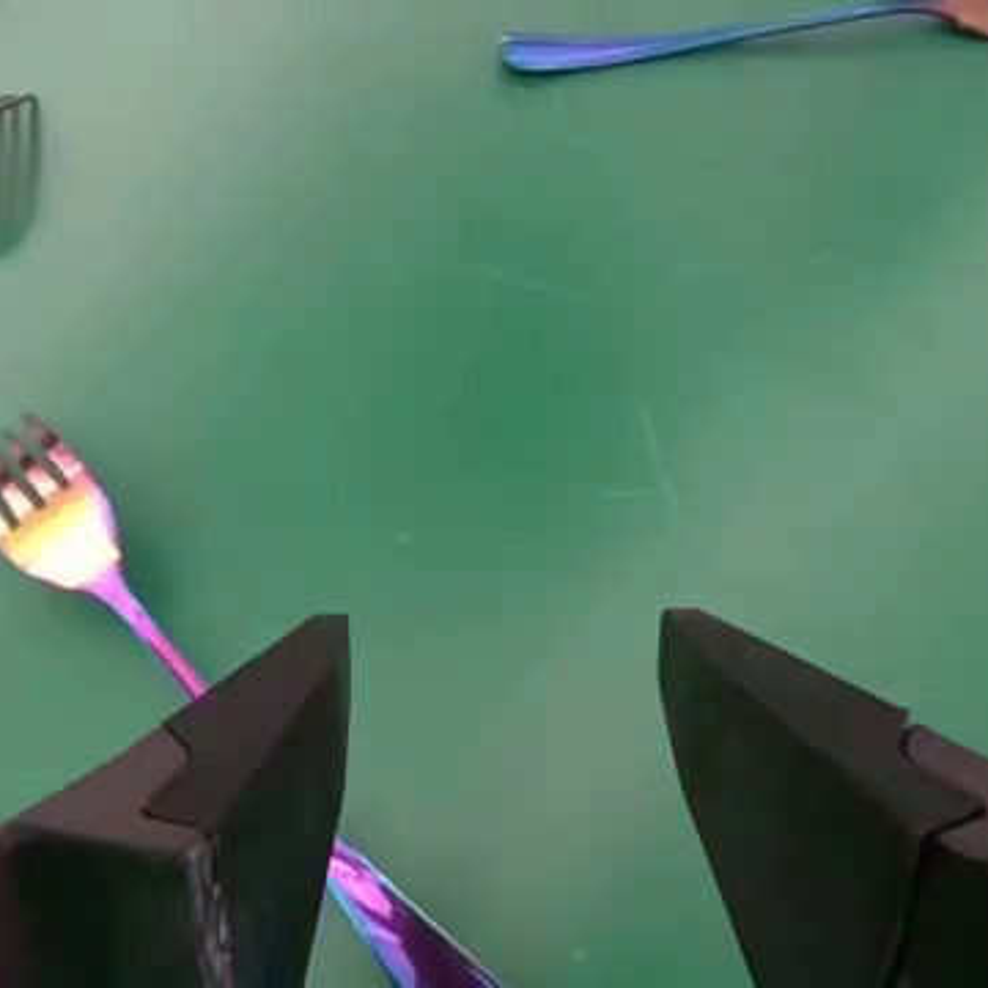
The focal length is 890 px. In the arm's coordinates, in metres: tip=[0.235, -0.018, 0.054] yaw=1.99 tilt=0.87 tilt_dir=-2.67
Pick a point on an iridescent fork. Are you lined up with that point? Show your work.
Iridescent fork: at (574, 50)
Spot straight below the gripper: (499, 788)
Error right in the image ≈ 0.034 m
Error up in the image ≈ 0.230 m
Image right, in the arm's axes = (cos(yaw), sin(yaw)) = (cos(1.99), sin(1.99)) = (-0.407, 0.913)
Image up, in the arm's axes = (-sin(yaw), cos(yaw)) = (-0.913, -0.407)
Move = error right · image right + error up · image up = 0.034 · (-0.407, 0.913) + 0.230 · (-0.913, -0.407) = (-0.224, -0.063) m
New position = tip + move = (0.235, -0.018) + (-0.224, -0.063) = (0.011, -0.081) m
Distance to move = √((-0.224)² + (-0.063)²) = 0.233 m
Lined up (within 0.02 m)? 0.233 ≥ 0.02, so no
